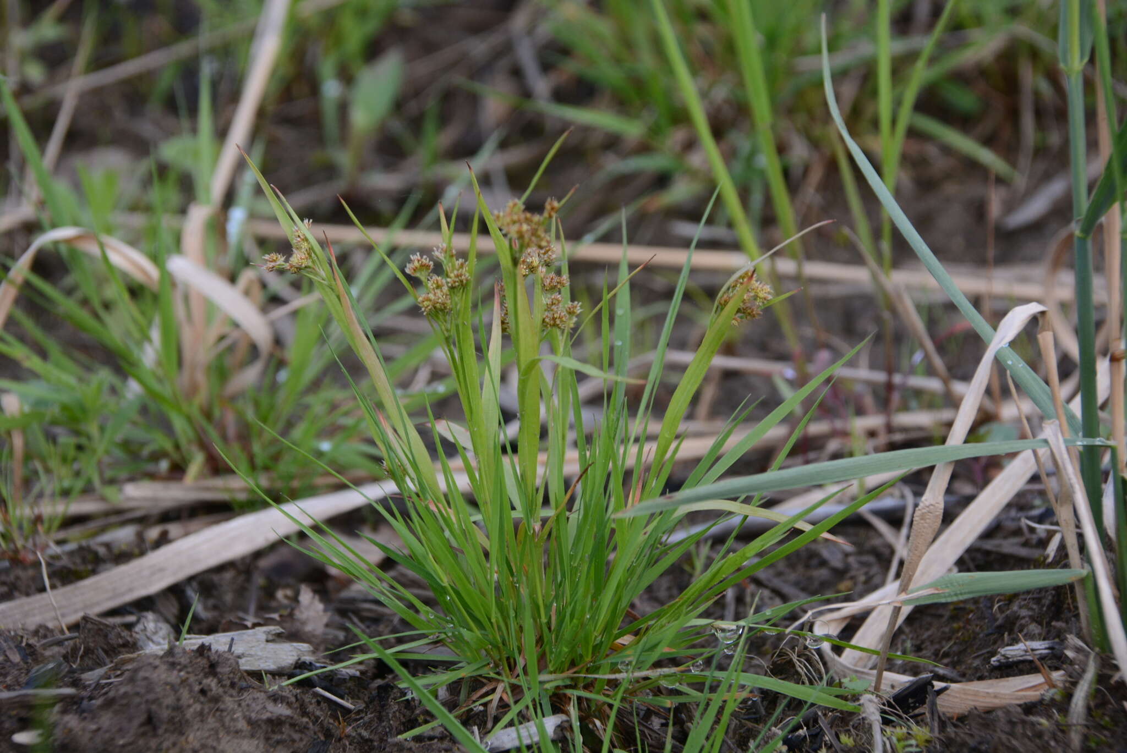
How far from the camera would you say the small wood chip located at <1027, 652> is?
304mm.
How much does the small wood chip located at <1027, 652> measure along its longest side?
20mm.
Give the depth of the green grass blade located at <832, 473> relative to the camera.
256mm.
